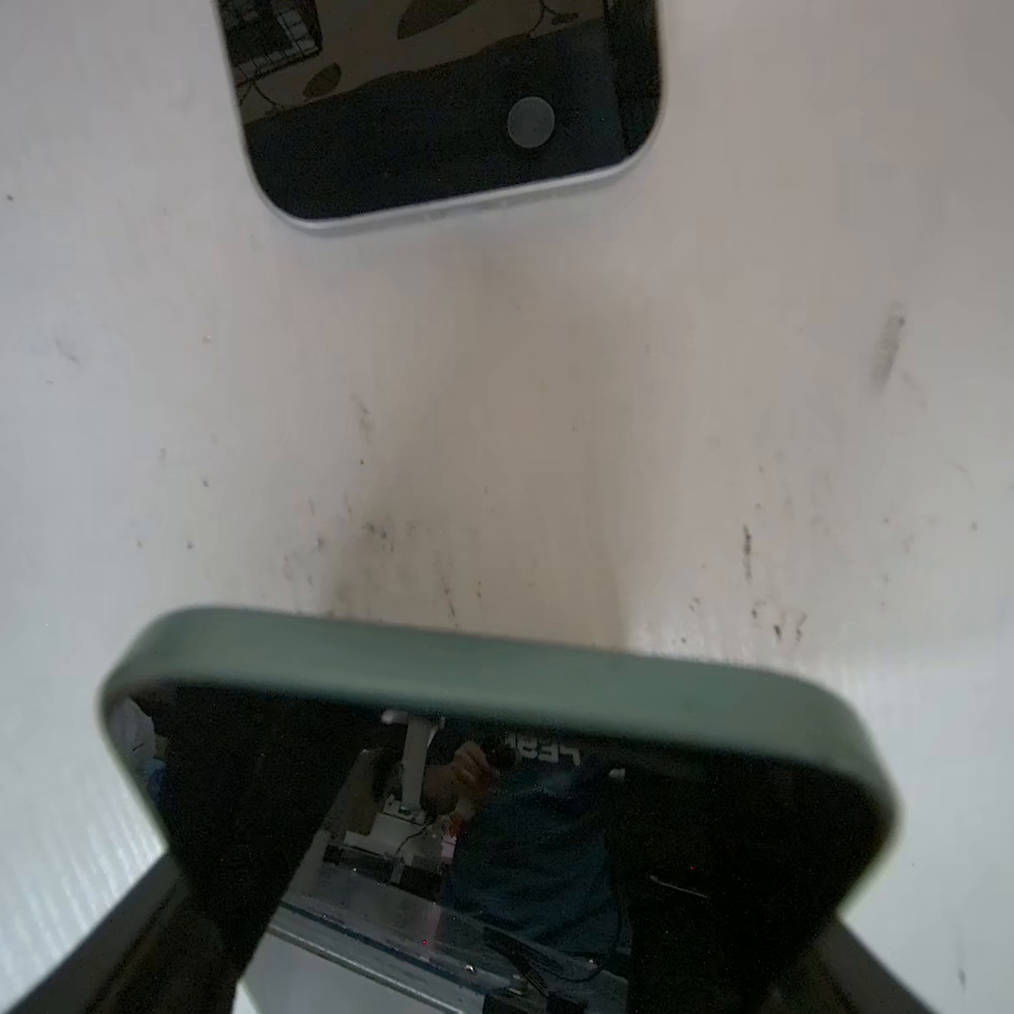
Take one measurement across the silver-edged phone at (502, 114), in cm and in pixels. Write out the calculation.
Actual size ≈ 7.0 cm
Endpoints: (237, 114), (659, 114)
Size in pixels = 659 − 237 = 422 px
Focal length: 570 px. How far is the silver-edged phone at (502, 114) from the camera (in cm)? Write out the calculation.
Distance from the camera = focal length × actual size ÷ size in pixels = 570 × 7.0 ÷ 422 = 9.5 cm
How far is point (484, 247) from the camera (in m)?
0.10
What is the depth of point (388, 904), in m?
0.09
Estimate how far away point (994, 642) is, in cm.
11.8
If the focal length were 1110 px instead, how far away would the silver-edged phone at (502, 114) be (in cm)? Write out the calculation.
Distance from the camera = focal length × actual size ÷ size in pixels = 1110 × 7.0 ÷ 422 = 18.4 cm
